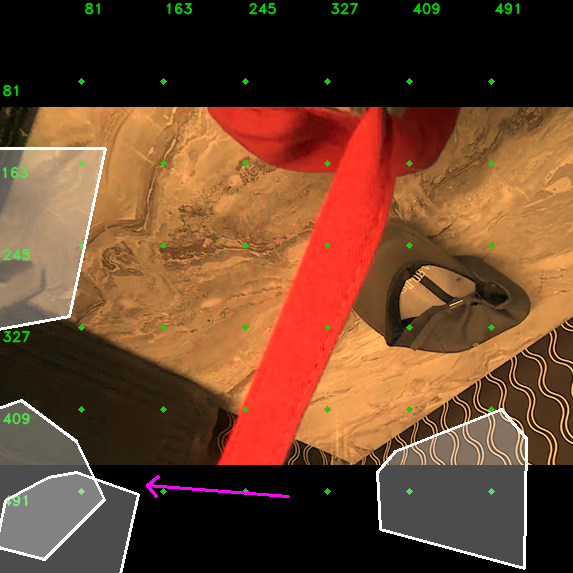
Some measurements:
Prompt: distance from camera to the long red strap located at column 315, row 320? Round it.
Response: I'd say 10 cm.

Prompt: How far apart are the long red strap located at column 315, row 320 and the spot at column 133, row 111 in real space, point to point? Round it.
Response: approx 42 cm

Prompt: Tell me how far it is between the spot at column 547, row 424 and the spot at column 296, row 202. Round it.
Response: Somewhere around 48 cm.

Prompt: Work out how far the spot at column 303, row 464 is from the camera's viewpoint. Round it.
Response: Around 83 cm.

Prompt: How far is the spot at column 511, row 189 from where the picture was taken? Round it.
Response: 43 cm or so.

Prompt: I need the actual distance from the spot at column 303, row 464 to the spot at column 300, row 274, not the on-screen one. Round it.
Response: Straight line: 82 cm.

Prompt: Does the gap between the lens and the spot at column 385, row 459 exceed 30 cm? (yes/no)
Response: yes

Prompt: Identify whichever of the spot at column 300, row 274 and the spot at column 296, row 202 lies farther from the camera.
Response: The spot at column 296, row 202.

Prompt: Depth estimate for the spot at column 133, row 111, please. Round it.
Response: I'd estimate 44 cm.

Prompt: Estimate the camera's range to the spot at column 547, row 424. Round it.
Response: Roughly 50 cm.

